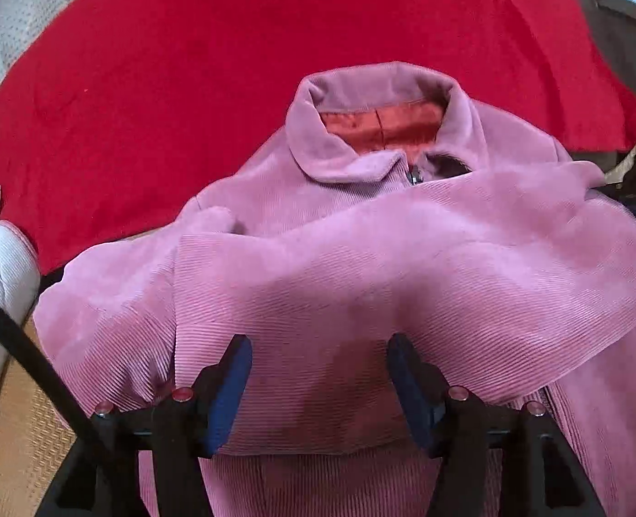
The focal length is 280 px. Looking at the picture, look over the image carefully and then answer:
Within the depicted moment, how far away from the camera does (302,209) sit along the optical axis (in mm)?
224

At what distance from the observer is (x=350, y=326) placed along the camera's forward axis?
0.13 m

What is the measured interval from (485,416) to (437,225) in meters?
0.12

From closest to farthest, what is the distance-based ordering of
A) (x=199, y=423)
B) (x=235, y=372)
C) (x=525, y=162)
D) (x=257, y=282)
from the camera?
(x=199, y=423), (x=235, y=372), (x=257, y=282), (x=525, y=162)

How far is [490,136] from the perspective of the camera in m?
0.21

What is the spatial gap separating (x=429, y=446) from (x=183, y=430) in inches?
2.57

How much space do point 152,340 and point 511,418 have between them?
0.15 meters

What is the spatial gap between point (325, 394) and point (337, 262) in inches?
2.72

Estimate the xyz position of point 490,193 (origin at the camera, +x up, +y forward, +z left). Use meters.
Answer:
(0.045, 0.163, -0.118)

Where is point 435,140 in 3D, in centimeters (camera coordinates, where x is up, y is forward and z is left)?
(10.5, 22.0, -10.4)

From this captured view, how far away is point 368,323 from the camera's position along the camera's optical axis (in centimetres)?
12.9

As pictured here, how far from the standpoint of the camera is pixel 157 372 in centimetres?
11.7

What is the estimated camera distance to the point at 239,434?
101mm

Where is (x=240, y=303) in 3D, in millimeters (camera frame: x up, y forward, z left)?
(-22, 136, 38)

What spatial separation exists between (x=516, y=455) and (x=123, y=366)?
0.16 meters

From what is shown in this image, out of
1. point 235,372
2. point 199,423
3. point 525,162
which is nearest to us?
point 199,423

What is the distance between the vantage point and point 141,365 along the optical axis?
11.2 centimetres

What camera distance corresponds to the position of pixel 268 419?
4.16 inches

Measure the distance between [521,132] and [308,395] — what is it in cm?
29.7

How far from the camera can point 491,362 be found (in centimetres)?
8.8

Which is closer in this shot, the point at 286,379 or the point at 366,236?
the point at 286,379

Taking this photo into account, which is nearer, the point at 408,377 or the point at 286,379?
the point at 408,377

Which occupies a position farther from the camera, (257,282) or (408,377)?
(257,282)
